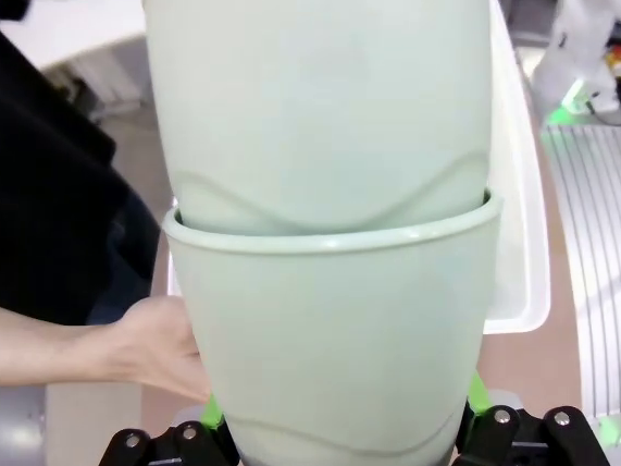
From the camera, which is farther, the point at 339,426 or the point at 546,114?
the point at 546,114

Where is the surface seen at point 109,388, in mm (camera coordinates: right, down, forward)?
(-840, 637, 1407)

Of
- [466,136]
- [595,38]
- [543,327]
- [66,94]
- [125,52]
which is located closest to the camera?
[466,136]

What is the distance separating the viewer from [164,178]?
178.2 cm

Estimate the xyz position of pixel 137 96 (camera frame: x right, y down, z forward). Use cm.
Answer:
(-97.2, -77.3, 199.1)

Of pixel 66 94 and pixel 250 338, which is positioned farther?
pixel 66 94

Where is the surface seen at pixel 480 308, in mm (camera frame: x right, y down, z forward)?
(37, 16, 79)

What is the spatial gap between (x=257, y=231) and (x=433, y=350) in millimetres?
40

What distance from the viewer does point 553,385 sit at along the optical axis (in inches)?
16.25

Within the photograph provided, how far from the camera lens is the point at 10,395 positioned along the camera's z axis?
1.45 metres

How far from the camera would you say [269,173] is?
0.200ft

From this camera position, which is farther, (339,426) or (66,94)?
(66,94)

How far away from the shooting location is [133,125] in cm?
197.8

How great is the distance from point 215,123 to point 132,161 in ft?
6.72

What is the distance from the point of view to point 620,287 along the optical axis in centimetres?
56.3

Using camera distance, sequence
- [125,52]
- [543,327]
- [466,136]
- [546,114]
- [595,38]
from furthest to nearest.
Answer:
[125,52], [546,114], [595,38], [543,327], [466,136]

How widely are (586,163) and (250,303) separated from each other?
0.85 m

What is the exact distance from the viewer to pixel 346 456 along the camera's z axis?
7.9 cm

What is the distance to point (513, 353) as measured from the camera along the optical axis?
43.9cm

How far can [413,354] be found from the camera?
0.229 ft

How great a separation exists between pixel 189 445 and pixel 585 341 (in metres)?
0.69

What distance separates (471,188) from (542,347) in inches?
18.82

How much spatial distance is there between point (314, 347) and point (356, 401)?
0.051 feet
